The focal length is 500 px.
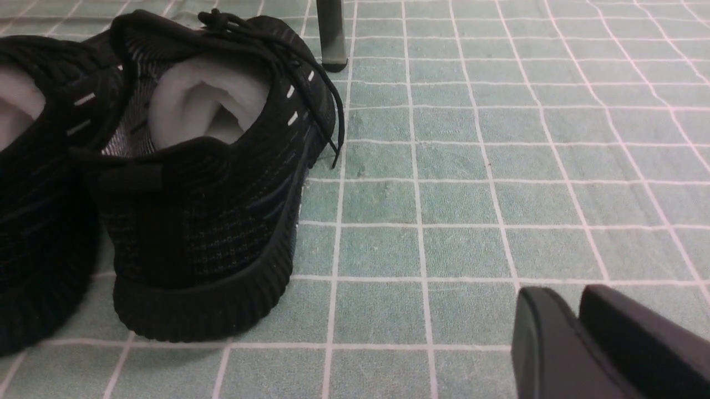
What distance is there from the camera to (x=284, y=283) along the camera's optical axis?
0.839 ft

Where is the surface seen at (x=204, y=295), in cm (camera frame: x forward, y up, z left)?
(22.0, -3.8, 7.0)

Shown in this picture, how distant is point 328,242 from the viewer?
0.943ft

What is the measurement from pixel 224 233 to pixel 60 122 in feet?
0.349

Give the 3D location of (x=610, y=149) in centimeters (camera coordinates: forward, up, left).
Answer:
(34.5, 4.0, -16.7)

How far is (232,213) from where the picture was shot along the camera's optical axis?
0.722 feet

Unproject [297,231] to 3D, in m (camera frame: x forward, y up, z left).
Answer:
(0.293, -0.014, 0.040)

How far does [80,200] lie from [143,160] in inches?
4.33

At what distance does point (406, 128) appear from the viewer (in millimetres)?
366

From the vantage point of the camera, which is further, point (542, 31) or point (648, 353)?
point (542, 31)

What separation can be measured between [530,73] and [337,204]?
0.715 ft

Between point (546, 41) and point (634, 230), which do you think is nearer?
point (634, 230)

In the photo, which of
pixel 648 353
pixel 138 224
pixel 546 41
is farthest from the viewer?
pixel 546 41

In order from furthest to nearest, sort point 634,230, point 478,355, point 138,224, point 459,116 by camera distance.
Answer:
1. point 459,116
2. point 634,230
3. point 478,355
4. point 138,224

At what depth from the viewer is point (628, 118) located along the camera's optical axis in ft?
1.217

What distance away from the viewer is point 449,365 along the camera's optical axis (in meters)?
0.233

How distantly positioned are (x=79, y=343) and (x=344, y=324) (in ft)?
0.418

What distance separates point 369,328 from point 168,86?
0.165m

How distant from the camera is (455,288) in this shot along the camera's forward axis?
264 mm

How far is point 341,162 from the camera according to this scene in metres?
0.339

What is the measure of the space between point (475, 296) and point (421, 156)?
11.7cm

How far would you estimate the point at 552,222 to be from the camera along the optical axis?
298mm

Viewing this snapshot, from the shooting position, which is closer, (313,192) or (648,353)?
(648,353)
